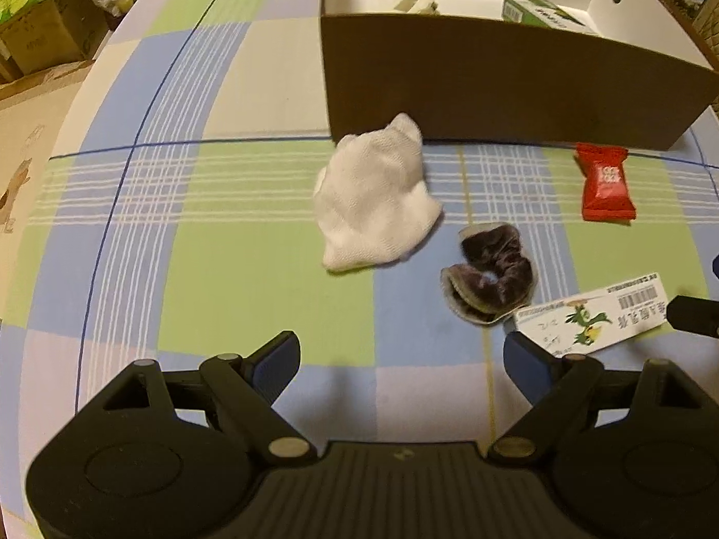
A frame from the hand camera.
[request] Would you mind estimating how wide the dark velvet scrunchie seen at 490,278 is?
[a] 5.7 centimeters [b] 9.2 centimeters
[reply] [a] 5.7 centimeters
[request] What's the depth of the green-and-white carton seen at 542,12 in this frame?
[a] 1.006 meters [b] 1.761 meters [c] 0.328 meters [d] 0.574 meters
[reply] [c] 0.328 meters
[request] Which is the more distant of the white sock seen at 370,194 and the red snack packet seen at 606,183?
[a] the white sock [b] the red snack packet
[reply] [b] the red snack packet
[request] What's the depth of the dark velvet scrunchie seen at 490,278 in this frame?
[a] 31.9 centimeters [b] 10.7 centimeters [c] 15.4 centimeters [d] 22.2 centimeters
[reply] [d] 22.2 centimeters
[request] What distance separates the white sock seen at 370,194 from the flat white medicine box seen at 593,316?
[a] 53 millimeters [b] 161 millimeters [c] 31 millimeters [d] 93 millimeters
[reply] [b] 161 millimeters
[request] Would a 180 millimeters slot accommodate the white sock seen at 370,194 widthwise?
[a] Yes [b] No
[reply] [a] Yes
